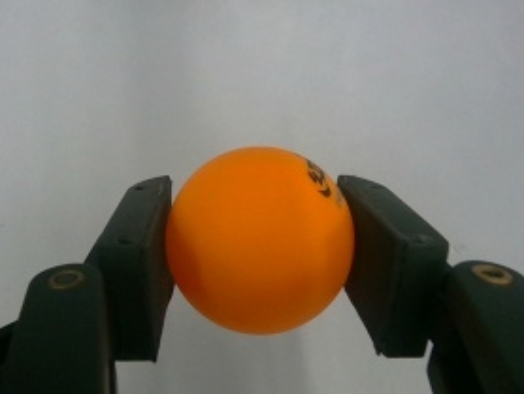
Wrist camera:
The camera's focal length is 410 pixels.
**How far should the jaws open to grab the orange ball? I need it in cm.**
around 4.0cm

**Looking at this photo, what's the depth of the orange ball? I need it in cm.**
around 8.1cm

